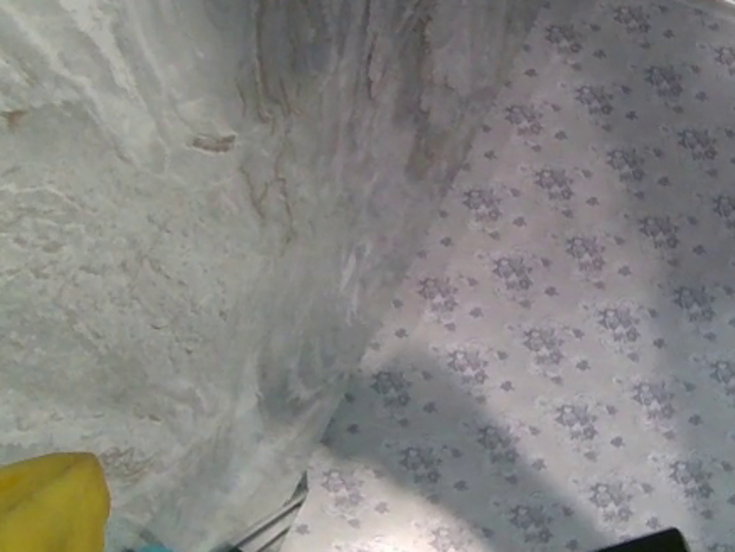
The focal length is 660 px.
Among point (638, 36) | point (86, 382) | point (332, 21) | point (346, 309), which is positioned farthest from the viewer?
point (638, 36)

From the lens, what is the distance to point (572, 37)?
0.772 m

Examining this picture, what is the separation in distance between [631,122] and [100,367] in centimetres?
69.8

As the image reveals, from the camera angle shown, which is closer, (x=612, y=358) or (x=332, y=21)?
(x=332, y=21)

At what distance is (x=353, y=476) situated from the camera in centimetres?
72.4

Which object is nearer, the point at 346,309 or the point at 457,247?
the point at 346,309

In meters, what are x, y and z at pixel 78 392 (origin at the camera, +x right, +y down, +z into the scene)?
(-0.084, 0.034, 0.201)

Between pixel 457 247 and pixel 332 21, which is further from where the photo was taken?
pixel 457 247

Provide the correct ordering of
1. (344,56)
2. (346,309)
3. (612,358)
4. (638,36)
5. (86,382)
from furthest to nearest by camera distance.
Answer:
(638,36) > (612,358) > (346,309) > (344,56) > (86,382)

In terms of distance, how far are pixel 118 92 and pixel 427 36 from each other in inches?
9.39

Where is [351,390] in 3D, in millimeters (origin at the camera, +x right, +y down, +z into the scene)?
(-17, 125, 739)

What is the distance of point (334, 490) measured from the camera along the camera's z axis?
2.376 ft

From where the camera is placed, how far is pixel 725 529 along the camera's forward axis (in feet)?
2.183

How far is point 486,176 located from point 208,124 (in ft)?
1.965

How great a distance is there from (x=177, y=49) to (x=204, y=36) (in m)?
0.011

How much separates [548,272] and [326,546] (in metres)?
0.378

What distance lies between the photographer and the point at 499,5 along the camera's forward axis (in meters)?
0.486

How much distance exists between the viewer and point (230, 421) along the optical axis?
35.1cm

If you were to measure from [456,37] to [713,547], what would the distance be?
0.578m

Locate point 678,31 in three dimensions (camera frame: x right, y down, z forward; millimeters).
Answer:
(373, -293, 754)

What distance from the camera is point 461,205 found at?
2.491 ft

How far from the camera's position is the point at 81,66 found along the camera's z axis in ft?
0.456

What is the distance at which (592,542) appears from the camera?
68.2cm
